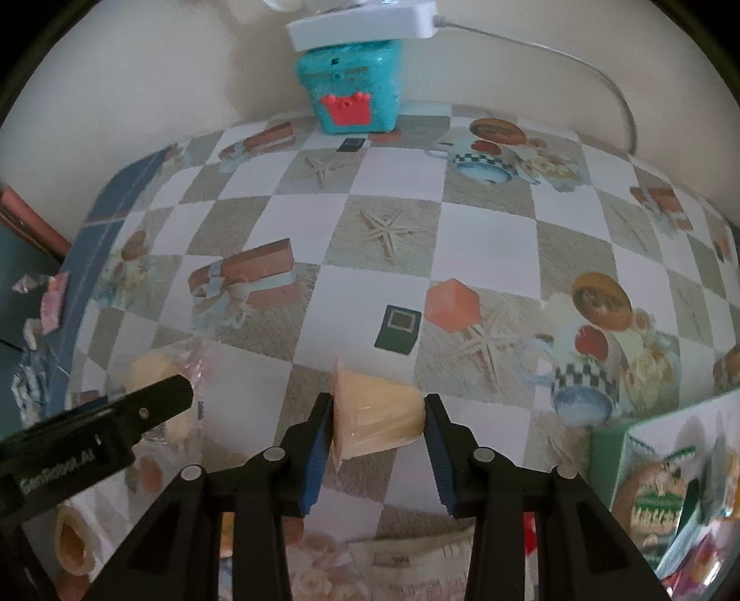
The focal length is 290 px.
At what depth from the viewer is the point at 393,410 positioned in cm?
11.0

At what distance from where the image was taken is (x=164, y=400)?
0.105m

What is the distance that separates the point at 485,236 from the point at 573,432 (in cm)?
12.9

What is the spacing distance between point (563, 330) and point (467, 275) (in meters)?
0.066

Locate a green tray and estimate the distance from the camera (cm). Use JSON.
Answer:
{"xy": [606, 444], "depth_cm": 9.9}

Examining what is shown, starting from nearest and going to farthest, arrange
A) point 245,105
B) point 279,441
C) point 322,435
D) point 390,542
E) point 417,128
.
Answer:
point 322,435 → point 390,542 → point 279,441 → point 417,128 → point 245,105

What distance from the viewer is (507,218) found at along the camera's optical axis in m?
0.166

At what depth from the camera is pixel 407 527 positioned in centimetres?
11.9

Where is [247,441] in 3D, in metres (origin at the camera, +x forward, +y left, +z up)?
(0.144, 0.074, -0.067)

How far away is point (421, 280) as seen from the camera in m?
0.160

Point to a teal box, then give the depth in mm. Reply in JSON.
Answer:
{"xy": [354, 88], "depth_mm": 165}

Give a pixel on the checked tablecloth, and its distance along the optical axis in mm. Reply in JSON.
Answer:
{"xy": [485, 240], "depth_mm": 163}

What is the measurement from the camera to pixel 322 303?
0.165 metres

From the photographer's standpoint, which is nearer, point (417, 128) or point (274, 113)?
point (417, 128)

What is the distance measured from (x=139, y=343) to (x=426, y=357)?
228 millimetres

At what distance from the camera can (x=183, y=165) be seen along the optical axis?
256mm

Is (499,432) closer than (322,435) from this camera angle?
No

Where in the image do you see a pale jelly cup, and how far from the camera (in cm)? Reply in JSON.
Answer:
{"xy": [377, 414], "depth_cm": 10.9}

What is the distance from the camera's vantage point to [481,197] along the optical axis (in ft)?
0.572

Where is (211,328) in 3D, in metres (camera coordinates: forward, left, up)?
(0.172, 0.111, -0.001)

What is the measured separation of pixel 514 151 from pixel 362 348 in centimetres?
20.7
